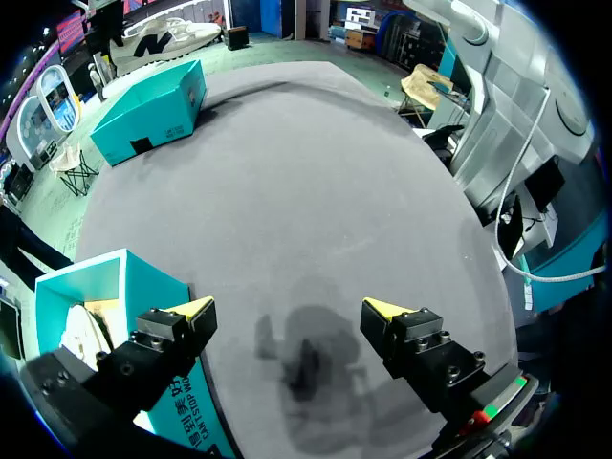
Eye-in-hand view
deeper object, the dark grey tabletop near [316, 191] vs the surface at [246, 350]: The dark grey tabletop near [316, 191]
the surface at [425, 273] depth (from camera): 28cm
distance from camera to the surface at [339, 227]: 32cm
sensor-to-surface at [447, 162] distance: 76cm
